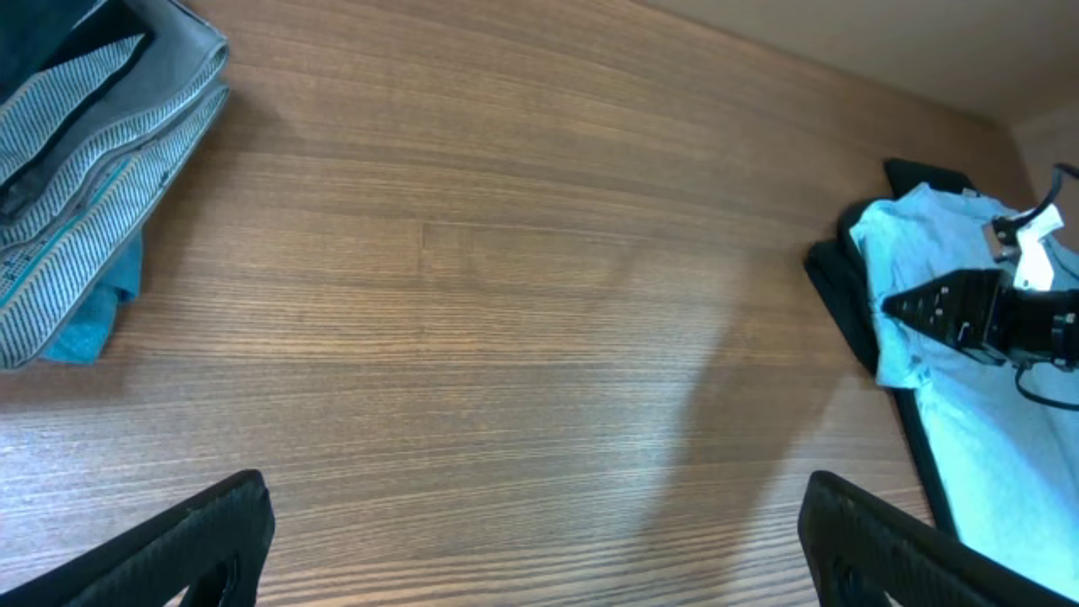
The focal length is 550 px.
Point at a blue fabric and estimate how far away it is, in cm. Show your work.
Position in the image: (76, 348)
Endpoints: (66, 362), (141, 260)
Apparent span = √((141 − 66)² + (362 − 260)²) = 127 px
Actual span ≈ 6.2 cm
Depth = focal length × actual span / apparent span = 550 × 6.2 / 127 = 26.9 cm
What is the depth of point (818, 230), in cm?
57.5
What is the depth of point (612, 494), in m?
0.387
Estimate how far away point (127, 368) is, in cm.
29.1
